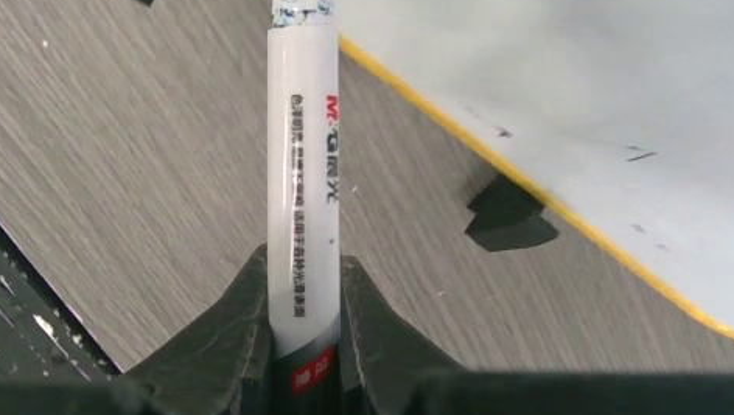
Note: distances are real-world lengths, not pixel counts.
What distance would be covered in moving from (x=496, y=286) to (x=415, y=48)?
11.9 cm

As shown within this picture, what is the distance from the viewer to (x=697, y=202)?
175 millimetres

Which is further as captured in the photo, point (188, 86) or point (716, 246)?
point (188, 86)

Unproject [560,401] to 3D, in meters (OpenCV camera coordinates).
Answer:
(0.010, 0.010, 0.035)

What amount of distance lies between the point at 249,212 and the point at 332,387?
155mm

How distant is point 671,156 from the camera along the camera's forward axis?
0.540 ft

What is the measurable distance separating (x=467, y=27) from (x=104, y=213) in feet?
0.50

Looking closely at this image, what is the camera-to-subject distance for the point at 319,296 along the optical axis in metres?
0.10

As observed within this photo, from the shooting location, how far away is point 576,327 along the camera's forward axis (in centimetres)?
27.8

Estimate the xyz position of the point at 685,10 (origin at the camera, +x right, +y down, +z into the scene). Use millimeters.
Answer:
(58, -36, 126)

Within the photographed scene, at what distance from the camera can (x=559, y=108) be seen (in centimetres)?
17.2

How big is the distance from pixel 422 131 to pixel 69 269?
14.4cm

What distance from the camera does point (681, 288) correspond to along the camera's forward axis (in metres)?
0.22

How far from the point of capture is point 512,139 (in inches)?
7.69

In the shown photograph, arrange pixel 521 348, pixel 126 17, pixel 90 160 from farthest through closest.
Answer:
pixel 521 348 → pixel 90 160 → pixel 126 17

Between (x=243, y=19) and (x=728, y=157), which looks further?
(x=243, y=19)

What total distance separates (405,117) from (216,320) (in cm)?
14.4

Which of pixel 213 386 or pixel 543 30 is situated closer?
pixel 213 386

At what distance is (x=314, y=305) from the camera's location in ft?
0.31

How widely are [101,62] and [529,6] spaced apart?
142mm

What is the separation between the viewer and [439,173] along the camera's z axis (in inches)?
9.55

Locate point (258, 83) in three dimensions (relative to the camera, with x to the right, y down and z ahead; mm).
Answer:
(-37, -42, 224)

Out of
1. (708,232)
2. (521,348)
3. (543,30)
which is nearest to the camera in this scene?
(543,30)
